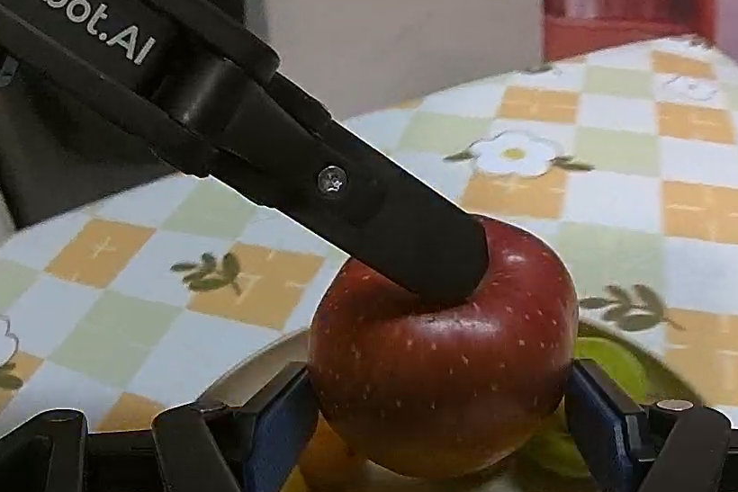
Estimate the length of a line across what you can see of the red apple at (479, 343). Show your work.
Real span ≈ 5.4 cm
Edges: (317, 397), (577, 312)
Span in the image = √((577 - 317)² + (397 - 312)²) = 274 px
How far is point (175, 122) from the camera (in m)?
0.084
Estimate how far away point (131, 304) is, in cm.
31.2
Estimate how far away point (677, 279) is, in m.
0.308
